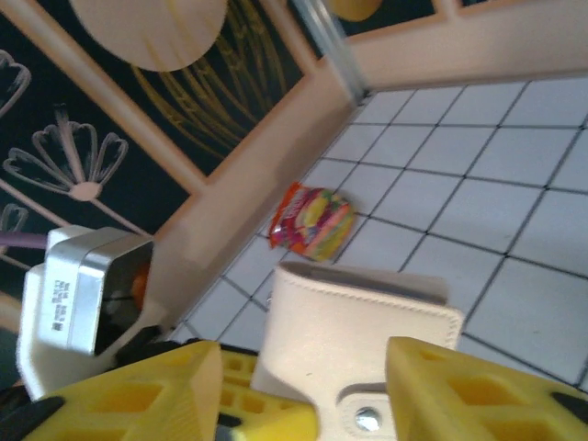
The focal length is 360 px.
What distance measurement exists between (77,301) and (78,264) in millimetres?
14

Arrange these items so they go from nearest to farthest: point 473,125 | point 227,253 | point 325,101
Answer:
point 473,125
point 227,253
point 325,101

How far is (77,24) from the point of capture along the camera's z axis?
0.527 meters

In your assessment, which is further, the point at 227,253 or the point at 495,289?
the point at 227,253

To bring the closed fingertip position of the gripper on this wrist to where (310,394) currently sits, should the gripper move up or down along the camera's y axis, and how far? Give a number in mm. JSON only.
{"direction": "down", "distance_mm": 37}

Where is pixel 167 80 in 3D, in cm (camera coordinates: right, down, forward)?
(-21.5, -24.5, 61.5)

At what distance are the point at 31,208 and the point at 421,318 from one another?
23.64 inches

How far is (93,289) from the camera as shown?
0.132 metres

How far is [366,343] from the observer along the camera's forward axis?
14.3 cm

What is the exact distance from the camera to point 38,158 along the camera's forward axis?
53.2 centimetres

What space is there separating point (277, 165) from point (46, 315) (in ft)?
2.178

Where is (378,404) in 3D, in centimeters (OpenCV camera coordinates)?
(3.4, 7.3, 14.5)

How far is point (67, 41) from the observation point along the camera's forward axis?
52.4cm

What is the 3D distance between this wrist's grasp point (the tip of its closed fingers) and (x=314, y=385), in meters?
0.067

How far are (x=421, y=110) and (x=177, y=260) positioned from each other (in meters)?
0.526

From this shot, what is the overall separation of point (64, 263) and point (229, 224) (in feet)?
2.000

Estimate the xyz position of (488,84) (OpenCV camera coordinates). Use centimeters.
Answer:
(31.7, -22.9, 58.6)

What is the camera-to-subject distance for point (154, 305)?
0.686m

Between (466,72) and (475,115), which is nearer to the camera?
(475,115)

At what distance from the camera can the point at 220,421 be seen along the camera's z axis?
0.138m

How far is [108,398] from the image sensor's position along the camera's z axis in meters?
0.069

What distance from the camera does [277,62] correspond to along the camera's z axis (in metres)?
0.724

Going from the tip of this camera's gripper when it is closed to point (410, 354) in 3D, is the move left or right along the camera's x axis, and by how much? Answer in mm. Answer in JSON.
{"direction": "right", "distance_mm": 23}

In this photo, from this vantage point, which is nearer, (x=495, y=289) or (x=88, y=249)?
(x=88, y=249)

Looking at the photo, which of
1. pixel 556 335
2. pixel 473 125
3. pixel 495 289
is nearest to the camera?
pixel 556 335

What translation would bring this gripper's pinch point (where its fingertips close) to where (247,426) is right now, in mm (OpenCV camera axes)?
(-19, 42, 42)

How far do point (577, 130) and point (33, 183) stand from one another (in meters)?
0.741
